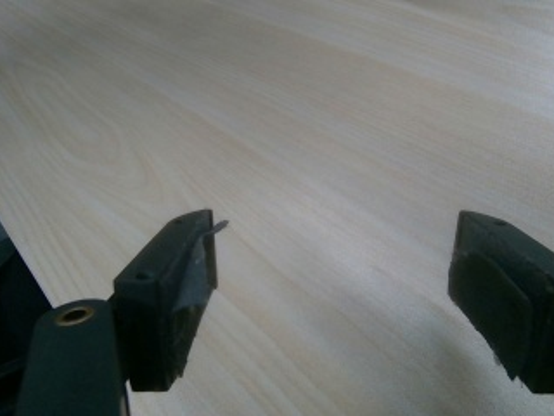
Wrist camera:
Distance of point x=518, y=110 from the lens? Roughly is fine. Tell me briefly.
The camera is 6 inches from point x=518, y=110.
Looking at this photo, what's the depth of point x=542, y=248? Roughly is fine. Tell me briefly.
I'd estimate 3 inches.
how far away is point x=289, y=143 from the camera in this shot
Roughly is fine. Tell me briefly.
Its depth is about 7 inches.
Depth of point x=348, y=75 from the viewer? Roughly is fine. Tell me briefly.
8 inches, roughly.
